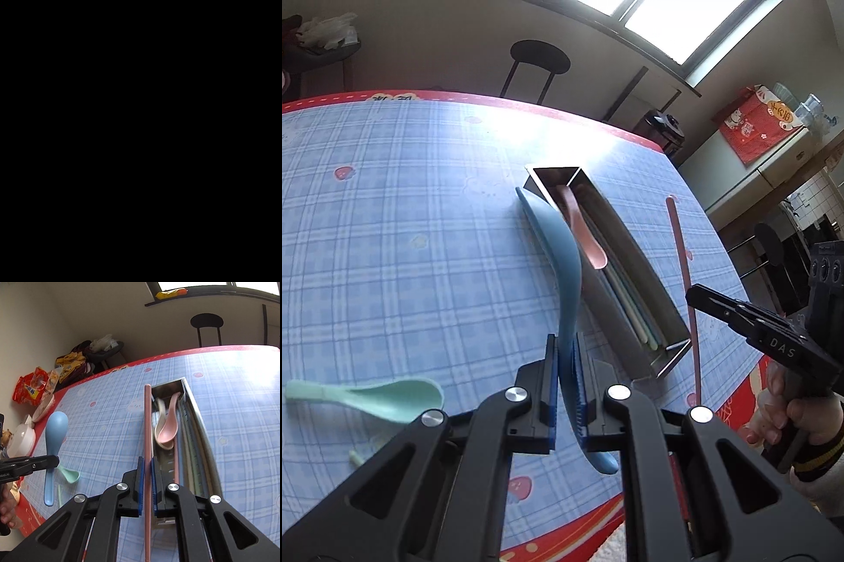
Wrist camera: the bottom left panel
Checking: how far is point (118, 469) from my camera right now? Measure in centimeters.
26.8 centimeters
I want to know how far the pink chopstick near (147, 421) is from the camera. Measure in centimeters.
13.6 centimeters
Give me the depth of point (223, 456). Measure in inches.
7.7 inches
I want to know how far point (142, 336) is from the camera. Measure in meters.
1.062 meters
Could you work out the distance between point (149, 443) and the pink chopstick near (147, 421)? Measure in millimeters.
21 millimeters
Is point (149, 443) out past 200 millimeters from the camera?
no
